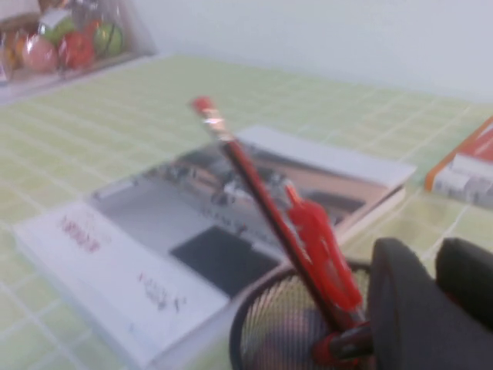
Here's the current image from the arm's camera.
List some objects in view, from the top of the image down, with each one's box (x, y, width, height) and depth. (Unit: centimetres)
- green toy fruit: [39, 16, 36, 29]; 107.7 cm
- green toy fruit: [92, 22, 32, 35]; 115.3 cm
- red toy fruit: [59, 32, 36, 37]; 107.4 cm
- pink toy fruit: [22, 35, 37, 38]; 105.5 cm
- white book: [15, 126, 399, 244]; 34.7 cm
- black mesh pen holder: [230, 261, 140, 109]; 20.9 cm

